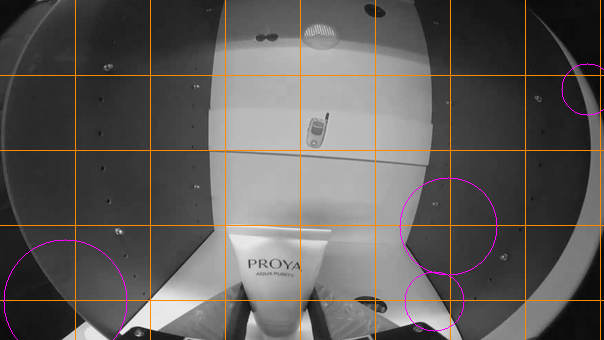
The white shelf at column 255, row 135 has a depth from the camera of 33.3 centimeters.
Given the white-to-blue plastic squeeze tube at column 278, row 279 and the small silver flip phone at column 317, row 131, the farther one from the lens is the small silver flip phone.
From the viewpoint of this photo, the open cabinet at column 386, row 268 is 27.0 centimeters away.
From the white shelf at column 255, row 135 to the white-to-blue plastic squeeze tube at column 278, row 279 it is 26.9 centimeters.
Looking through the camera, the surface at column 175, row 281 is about 21.0 centimeters away.
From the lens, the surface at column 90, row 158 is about 11.8 centimeters away.
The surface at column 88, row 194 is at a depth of 11.6 centimeters.
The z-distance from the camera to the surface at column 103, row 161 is 13.3 centimeters.
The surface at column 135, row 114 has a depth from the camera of 16.5 centimeters.
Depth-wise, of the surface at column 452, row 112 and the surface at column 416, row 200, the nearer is the surface at column 452, row 112.
